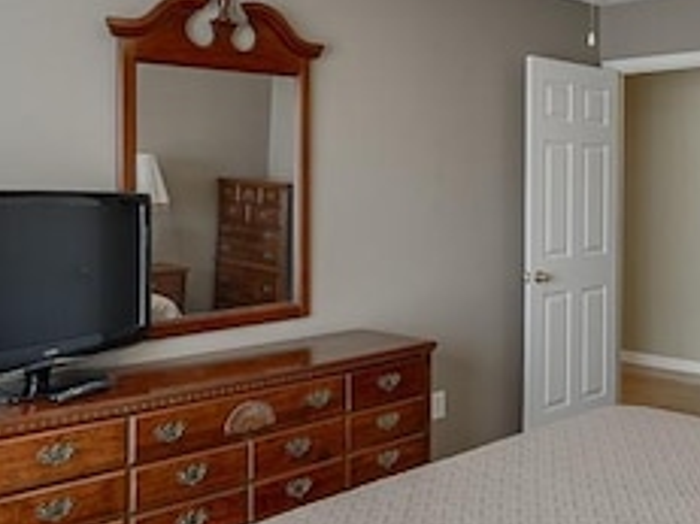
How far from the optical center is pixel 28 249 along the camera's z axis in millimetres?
2778

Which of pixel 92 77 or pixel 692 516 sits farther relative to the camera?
pixel 92 77

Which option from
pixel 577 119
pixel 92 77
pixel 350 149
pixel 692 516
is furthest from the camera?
pixel 577 119

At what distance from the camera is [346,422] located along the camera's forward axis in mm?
3255

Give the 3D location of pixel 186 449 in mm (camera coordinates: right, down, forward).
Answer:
(-455, 542, 2860)

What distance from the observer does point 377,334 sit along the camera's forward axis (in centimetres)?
379

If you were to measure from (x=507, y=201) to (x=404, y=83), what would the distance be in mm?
865

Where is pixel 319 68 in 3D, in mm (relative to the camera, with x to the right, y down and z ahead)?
(-106, -795, 3716)

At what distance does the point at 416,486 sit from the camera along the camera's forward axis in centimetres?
221

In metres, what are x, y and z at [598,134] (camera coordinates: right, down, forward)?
(1.35, -0.69, 4.71)

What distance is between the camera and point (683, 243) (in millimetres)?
6398

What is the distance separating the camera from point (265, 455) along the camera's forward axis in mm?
3043

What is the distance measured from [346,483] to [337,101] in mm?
1518

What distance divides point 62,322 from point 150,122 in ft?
2.54

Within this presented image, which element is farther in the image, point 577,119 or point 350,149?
point 577,119

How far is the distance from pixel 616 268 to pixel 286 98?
2.25 m

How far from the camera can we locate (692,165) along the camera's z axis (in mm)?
6300

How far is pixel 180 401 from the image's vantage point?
2.84 metres

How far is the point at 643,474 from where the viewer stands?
87.9 inches

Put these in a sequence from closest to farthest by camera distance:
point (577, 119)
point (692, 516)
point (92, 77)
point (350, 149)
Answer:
point (692, 516) < point (92, 77) < point (350, 149) < point (577, 119)

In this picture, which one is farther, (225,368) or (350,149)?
(350,149)

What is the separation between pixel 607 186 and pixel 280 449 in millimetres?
2550

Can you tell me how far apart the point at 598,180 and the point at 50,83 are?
283 cm
